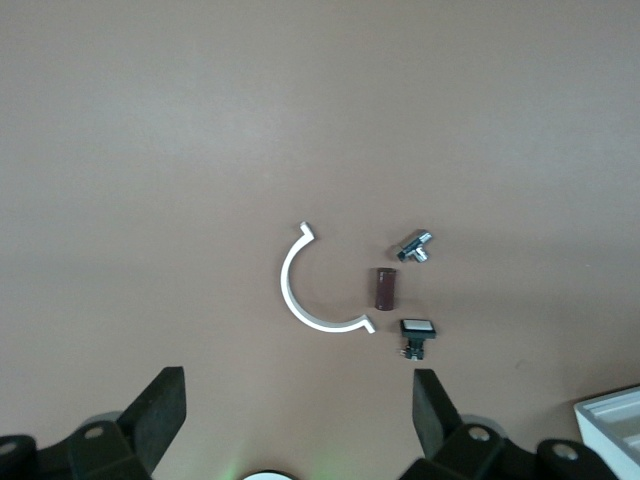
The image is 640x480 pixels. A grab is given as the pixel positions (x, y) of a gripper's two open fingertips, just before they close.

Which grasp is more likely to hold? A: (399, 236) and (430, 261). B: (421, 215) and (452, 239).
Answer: A

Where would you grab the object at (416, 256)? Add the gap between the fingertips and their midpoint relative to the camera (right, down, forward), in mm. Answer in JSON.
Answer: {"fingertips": [[403, 235], [429, 262]], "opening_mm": 58, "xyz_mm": [141, 7, 587]}

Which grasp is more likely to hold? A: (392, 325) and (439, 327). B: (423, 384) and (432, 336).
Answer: A

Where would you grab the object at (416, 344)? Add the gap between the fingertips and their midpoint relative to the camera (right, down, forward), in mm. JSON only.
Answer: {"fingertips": [[394, 335], [439, 332]], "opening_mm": 70, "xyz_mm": [147, 140, 607]}

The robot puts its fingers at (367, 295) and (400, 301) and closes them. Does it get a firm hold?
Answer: Yes

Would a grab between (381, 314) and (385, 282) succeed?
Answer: No

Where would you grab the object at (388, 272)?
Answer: [[369, 286], [399, 289]]

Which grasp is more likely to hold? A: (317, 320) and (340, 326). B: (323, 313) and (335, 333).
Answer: B

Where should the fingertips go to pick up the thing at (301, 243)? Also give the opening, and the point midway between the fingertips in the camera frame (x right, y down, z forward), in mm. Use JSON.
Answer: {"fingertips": [[286, 309], [303, 298]], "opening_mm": 32, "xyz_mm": [-45, 94, 608]}

